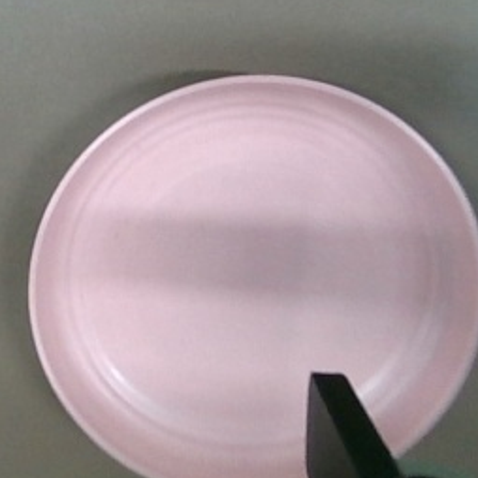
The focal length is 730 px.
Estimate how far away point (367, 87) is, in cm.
32.4
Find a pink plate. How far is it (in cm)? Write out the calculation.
Location: (260, 232)
Endpoints: (49, 380), (462, 193)
Span in pixels = sqrt((462 - 49)^2 + (380 - 193)^2) = 453 px
Actual span ≈ 20.0 cm
Depth = focal length * actual span / span in pixels = 730 * 20.0 / 453 = 32.2 cm
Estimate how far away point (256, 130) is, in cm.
32.4
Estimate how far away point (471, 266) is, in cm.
32.7
